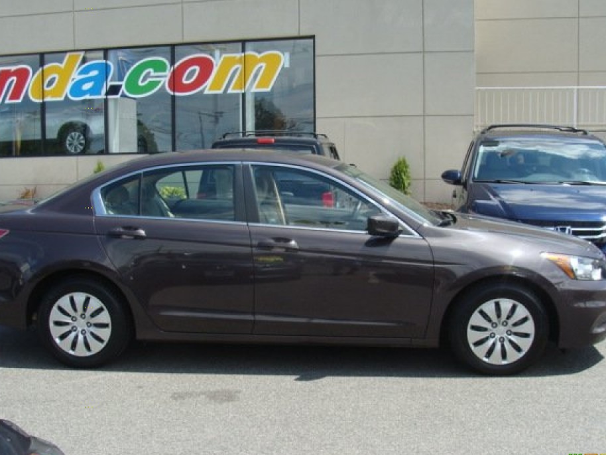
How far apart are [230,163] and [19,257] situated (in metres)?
1.75

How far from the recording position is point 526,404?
4.62 m

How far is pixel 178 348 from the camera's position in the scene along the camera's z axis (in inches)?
235

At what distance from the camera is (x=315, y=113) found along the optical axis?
1573 cm

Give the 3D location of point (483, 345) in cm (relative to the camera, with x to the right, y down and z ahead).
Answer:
(129, 84, 507)

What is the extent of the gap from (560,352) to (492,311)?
3.56 ft

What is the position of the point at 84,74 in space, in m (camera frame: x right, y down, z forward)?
(-5.29, -3.71, 17.05)

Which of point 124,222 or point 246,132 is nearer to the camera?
point 124,222

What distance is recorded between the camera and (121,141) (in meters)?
17.1

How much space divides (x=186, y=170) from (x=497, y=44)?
13.3m

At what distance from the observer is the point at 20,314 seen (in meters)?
5.37

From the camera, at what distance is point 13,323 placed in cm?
538

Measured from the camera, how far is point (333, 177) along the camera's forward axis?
531cm

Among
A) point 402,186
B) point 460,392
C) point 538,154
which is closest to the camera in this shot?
point 460,392

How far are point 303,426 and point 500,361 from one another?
165 cm

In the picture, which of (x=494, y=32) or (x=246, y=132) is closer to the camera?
(x=246, y=132)

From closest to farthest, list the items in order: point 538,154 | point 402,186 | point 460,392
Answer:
1. point 460,392
2. point 538,154
3. point 402,186

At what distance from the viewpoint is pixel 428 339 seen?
512cm

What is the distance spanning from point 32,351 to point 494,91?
1271 cm

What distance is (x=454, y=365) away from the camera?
541 cm

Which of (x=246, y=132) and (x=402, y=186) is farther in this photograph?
(x=402, y=186)

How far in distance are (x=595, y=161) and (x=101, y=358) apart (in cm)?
616

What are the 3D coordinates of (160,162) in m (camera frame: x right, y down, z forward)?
(-1.11, -0.51, 5.52)
